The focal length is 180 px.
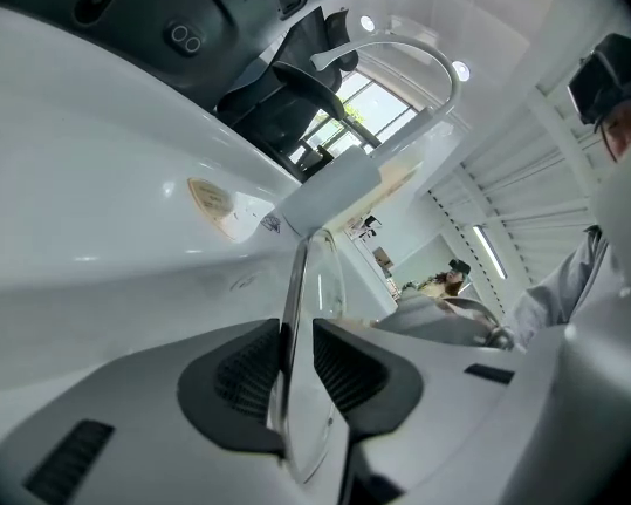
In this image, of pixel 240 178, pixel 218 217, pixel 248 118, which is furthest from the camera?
pixel 248 118

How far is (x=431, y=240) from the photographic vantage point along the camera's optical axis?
4.071m

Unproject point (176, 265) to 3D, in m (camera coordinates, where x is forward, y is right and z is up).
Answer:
(0.058, -0.055, -0.006)

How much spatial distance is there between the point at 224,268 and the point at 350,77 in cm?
677.2

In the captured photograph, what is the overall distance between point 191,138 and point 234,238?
76mm

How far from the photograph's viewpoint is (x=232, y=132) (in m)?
0.118

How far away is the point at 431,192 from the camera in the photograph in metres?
3.759

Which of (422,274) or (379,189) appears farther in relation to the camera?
(422,274)

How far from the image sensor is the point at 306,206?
0.187 m

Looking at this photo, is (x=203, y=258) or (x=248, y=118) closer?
(x=203, y=258)

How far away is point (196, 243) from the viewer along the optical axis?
71 millimetres

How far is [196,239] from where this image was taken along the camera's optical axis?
0.237 feet

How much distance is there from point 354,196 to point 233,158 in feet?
0.438

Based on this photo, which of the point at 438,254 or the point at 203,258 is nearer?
the point at 203,258

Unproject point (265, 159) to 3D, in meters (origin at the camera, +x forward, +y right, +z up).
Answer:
(0.164, -0.051, 0.097)

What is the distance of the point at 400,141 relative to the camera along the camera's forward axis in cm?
18.3

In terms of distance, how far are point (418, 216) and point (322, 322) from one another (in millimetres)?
4714

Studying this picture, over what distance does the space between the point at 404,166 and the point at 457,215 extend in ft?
14.453

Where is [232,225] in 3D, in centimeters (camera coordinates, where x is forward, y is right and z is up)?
(10.3, -5.2, 1.7)

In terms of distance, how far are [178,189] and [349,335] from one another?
119 mm

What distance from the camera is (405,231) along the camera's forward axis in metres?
4.120

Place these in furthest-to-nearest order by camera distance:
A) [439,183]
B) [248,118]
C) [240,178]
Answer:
1. [439,183]
2. [248,118]
3. [240,178]

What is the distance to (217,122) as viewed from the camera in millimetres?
101
